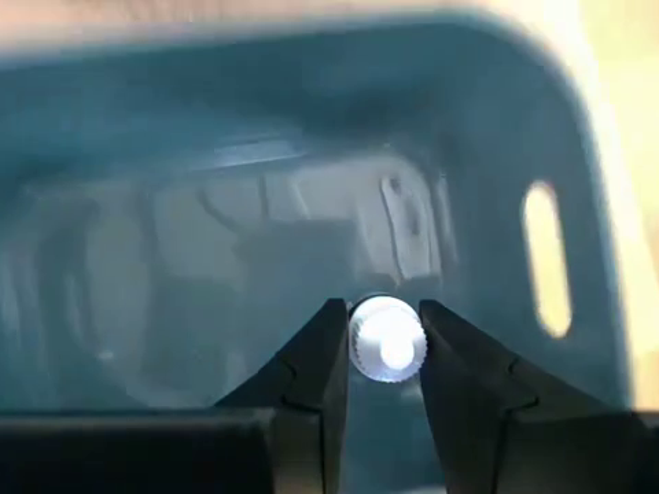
### Answer this for the image: point (x=50, y=266) closer to the camera than the small white-capped bottle near (x=385, y=340)?
No

### What is the depth value of point (x=168, y=290)?
13.6 centimeters

### How far away does point (x=354, y=201) sit from the point where this was shot?
13.8 centimeters

### Quick one: depth of point (x=209, y=206)?
13.6 centimeters

### How far off is point (x=547, y=224) from whoever took this picture?
14.3 centimeters

### Which is further into the scene, point (x=371, y=43) or point (x=459, y=268)?
Point (x=459, y=268)

